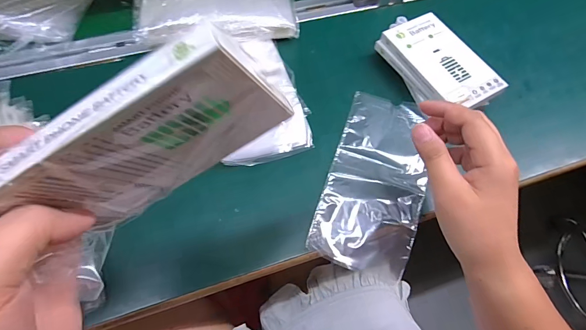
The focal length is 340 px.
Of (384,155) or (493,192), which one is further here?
(384,155)

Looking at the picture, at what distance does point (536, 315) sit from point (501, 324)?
2.5 cm

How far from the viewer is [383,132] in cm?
37.5

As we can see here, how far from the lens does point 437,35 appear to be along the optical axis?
0.39 m

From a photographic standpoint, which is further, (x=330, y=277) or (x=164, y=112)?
(x=330, y=277)

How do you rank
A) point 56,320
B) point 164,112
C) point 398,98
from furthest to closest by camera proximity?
1. point 398,98
2. point 56,320
3. point 164,112

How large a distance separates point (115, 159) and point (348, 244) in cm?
23.6

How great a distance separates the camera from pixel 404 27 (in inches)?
15.47

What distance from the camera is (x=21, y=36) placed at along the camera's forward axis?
0.41 meters

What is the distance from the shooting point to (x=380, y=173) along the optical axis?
354mm

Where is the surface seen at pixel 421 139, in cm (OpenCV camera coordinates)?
(10.0, -2.0, 25.6)

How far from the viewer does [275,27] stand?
1.350 feet

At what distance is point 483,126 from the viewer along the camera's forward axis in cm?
23.6

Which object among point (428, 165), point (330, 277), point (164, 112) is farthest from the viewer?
point (330, 277)

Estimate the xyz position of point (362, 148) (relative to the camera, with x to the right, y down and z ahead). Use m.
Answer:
(0.078, -0.019, 0.367)

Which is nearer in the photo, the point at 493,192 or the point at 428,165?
the point at 493,192

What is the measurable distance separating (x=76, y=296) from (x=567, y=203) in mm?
1292

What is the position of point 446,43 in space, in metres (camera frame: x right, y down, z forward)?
(0.182, -0.144, 0.381)

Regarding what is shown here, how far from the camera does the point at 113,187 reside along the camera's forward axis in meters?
0.16

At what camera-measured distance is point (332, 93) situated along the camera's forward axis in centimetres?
40.7

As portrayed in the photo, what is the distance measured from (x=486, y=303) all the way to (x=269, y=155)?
232 millimetres

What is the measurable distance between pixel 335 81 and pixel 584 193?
3.347 ft

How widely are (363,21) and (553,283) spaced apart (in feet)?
3.08
